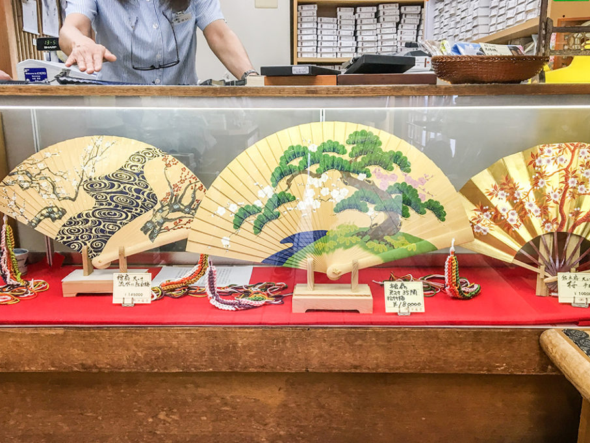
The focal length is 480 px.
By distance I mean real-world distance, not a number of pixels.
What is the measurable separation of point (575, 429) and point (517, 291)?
45 cm

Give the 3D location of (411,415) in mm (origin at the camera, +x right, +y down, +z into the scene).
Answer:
(359, 595, 1469)

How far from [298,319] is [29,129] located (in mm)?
1202

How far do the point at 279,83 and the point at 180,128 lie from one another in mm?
410

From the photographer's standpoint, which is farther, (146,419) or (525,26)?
(525,26)

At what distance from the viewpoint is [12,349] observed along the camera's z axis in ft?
4.52

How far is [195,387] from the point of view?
1464 millimetres

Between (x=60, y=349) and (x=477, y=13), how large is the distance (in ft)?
10.8

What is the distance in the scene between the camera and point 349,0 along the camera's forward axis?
449cm

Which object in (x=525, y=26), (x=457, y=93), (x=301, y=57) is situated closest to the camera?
(x=457, y=93)

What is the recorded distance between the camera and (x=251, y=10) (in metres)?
4.12

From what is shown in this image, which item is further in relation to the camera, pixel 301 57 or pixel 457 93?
pixel 301 57

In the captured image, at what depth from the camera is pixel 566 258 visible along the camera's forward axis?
153cm

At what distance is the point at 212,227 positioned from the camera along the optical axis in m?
1.47

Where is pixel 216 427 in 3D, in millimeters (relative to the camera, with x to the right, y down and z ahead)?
(-241, 636, 1491)

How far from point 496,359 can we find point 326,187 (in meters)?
0.69

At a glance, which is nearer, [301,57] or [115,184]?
[115,184]

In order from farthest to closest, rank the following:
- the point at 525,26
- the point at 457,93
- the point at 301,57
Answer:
1. the point at 301,57
2. the point at 525,26
3. the point at 457,93

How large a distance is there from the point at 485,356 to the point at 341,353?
41 centimetres

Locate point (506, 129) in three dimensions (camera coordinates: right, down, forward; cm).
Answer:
(75, -33, 169)

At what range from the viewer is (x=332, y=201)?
4.78ft

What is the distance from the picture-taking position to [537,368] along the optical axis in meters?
1.35

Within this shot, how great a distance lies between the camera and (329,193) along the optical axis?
4.78 ft
